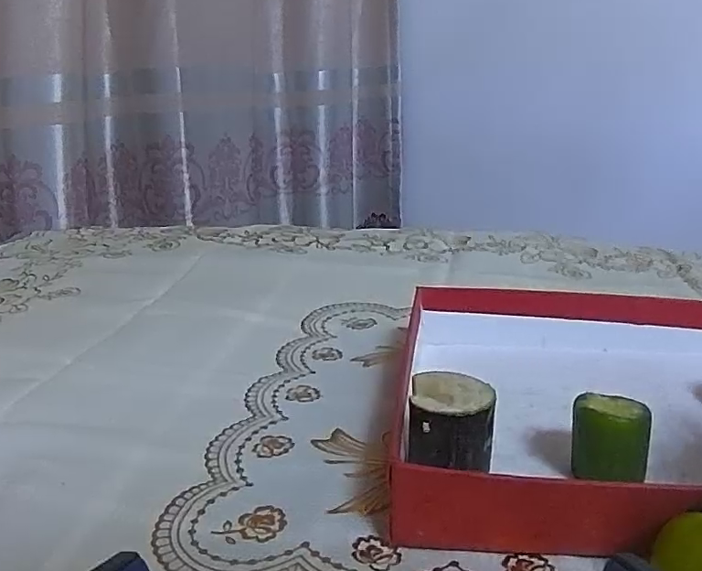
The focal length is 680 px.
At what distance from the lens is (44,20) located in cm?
78.0

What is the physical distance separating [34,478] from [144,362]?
12.1cm

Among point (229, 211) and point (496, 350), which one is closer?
point (496, 350)

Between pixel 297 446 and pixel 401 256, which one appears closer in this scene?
pixel 297 446

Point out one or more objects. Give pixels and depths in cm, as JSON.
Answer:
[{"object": "tablecloth", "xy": [49, 399], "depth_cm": 33.2}, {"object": "red tray", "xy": [624, 525], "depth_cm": 20.4}]

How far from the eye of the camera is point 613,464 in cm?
24.0

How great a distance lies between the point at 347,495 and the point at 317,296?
0.796ft

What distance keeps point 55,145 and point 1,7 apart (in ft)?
0.678

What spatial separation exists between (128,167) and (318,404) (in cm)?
76.4

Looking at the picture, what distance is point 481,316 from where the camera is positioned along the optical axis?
382 millimetres

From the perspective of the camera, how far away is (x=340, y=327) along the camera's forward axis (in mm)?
427

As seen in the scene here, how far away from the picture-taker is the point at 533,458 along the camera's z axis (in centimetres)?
27.2

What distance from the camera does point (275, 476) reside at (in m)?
0.268

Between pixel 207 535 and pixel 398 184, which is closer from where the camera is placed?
pixel 207 535

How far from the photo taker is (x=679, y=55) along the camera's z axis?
102.2 cm

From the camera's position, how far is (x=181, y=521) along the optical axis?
0.782ft

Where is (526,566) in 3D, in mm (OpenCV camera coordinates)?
(59, 93, 210)

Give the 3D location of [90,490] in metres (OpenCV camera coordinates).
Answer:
(-0.108, 0.080, 0.256)
